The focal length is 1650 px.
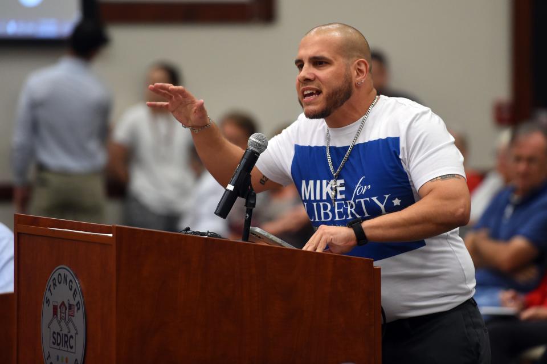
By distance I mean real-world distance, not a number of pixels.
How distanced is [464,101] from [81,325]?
8.90 m

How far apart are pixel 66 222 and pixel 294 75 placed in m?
7.88

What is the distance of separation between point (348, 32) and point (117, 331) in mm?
1422

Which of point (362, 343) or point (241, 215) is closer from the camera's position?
point (362, 343)

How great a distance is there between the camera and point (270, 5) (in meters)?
11.8

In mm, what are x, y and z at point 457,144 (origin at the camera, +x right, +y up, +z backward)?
(1181, 241, -10562)

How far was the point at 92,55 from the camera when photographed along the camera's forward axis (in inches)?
410

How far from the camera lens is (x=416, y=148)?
4367 millimetres

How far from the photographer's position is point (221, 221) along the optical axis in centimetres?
973

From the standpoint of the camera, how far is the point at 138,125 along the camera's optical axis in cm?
1124

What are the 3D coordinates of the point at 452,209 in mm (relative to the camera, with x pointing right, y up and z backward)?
(452, -69, -4160)

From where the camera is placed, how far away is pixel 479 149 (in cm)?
1254

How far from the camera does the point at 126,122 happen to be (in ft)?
37.1

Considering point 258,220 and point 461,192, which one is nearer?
point 461,192

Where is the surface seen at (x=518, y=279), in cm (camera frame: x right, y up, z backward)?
(113, -45, -760)

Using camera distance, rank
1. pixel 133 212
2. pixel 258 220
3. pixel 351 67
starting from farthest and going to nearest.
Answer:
pixel 133 212 > pixel 258 220 > pixel 351 67

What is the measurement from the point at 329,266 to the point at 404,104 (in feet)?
2.91

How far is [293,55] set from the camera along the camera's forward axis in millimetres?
11953

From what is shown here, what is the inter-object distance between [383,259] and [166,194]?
22.2ft

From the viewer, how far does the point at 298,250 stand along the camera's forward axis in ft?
12.6

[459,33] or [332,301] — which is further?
[459,33]

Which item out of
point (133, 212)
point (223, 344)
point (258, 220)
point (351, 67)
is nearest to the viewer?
point (223, 344)

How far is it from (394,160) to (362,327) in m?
0.67
